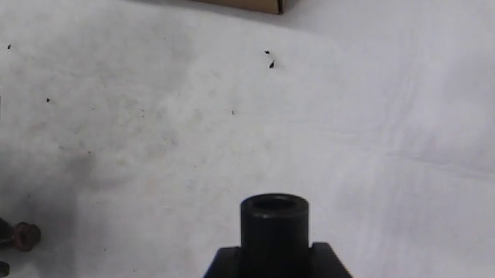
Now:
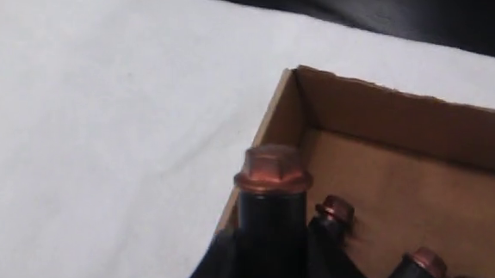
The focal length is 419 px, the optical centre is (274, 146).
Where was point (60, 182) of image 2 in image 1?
out of view
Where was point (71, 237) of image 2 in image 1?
out of view
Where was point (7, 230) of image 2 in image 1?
out of view
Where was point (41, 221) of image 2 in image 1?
out of view
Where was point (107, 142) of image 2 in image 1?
out of view
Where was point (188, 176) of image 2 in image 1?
out of view
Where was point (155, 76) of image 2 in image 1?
out of view
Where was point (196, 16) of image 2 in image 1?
out of view
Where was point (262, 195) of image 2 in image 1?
moved
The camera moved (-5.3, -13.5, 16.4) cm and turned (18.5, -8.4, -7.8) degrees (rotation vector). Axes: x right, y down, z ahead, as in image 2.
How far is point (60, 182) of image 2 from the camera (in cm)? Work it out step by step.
Match in image 1: out of view, so can't triangulate
Estimated depth ~ 28.0 cm
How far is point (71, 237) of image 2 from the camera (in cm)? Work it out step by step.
Match in image 1: out of view, so can't triangulate
Estimated depth ~ 26.2 cm
